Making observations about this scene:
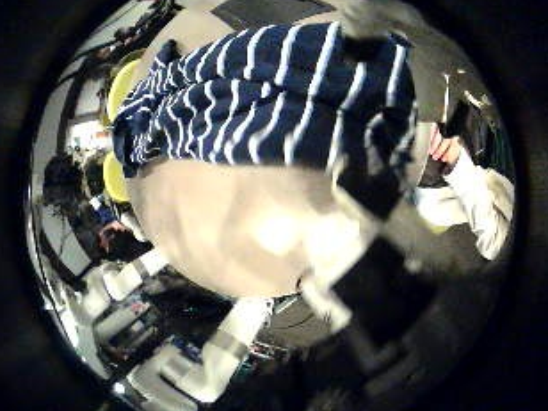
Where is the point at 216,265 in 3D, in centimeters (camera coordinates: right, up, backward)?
(-11.2, -11.9, -23.6)

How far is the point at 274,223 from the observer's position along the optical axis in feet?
0.522

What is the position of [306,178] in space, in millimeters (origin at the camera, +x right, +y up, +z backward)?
(33, 26, -130)

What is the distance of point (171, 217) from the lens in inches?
9.79

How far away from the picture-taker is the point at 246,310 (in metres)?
0.301

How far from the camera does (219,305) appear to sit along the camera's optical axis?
414 millimetres

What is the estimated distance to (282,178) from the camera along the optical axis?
0.139 m

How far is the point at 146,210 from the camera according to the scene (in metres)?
0.306

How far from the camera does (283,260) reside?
173 millimetres

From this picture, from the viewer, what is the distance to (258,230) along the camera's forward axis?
0.560 ft

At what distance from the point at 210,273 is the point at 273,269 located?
0.160 metres

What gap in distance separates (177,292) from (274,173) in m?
0.680

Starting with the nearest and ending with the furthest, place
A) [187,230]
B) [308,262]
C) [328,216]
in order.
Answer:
[328,216], [308,262], [187,230]

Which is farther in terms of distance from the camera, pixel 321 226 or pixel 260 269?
pixel 260 269

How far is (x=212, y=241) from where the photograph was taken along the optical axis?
0.701 ft

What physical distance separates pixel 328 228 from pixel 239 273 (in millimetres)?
169

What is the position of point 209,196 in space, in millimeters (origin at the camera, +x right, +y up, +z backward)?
(-95, 13, -184)

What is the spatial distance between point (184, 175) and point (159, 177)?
10.2 centimetres

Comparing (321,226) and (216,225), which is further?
(216,225)

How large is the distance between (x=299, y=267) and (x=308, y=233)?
2.13 inches

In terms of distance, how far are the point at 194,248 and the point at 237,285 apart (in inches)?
4.54

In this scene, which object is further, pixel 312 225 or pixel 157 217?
pixel 157 217

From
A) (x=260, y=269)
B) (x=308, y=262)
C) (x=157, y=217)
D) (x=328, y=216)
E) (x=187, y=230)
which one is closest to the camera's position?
(x=328, y=216)
